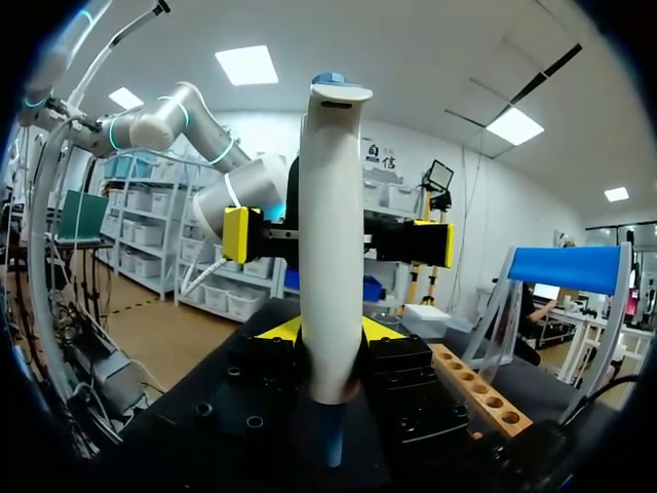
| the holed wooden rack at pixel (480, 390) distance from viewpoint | 5.8 in |
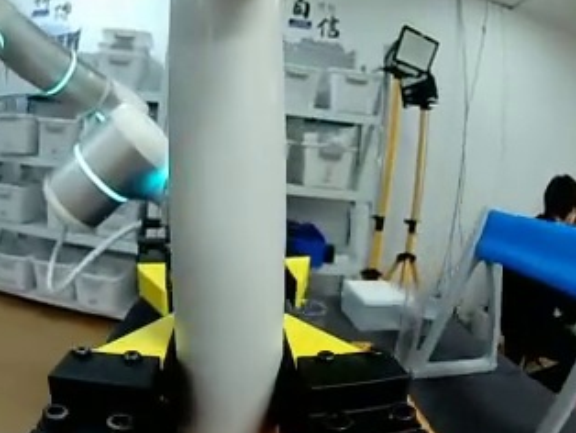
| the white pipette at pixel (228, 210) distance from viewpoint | 3.0 in |
